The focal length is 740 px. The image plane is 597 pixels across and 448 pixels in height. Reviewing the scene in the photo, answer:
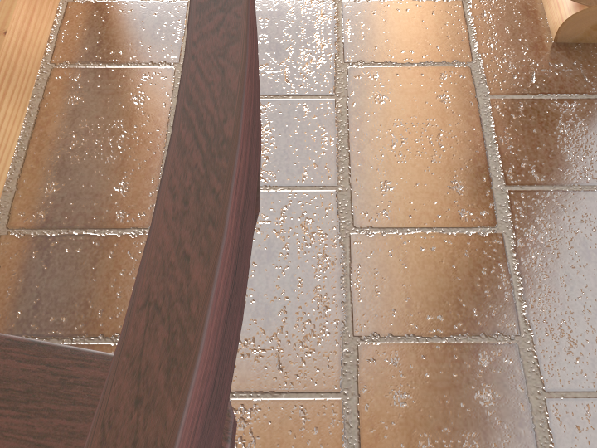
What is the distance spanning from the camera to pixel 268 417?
1498 mm

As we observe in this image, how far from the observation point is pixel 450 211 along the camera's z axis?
1.75 metres

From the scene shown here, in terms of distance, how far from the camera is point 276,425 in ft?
4.88

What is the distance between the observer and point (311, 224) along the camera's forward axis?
1.74 m

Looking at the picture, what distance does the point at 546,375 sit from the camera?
1.53 metres

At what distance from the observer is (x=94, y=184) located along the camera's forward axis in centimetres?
182

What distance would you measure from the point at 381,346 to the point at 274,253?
0.33 m

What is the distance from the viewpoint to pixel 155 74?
6.62ft

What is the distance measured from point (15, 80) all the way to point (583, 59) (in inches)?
60.2

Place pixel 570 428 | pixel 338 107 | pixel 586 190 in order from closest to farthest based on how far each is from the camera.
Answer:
pixel 570 428, pixel 586 190, pixel 338 107

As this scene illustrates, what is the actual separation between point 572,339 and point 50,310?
1.13m

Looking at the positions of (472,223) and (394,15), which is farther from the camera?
(394,15)

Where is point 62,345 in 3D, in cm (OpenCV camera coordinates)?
(-21, 11, 67)

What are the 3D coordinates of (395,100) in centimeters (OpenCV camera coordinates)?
(26, -33, 195)

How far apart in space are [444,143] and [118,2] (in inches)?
42.1

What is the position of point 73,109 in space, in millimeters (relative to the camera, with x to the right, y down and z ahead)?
(-596, -303, 1953)

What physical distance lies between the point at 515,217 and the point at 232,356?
1.63 metres

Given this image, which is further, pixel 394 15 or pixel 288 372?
pixel 394 15

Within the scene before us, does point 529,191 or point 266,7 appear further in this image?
point 266,7

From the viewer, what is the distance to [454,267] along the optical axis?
167cm

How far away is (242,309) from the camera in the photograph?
8.4 inches

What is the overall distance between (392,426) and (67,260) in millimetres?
816

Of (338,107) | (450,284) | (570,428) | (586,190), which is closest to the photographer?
(570,428)
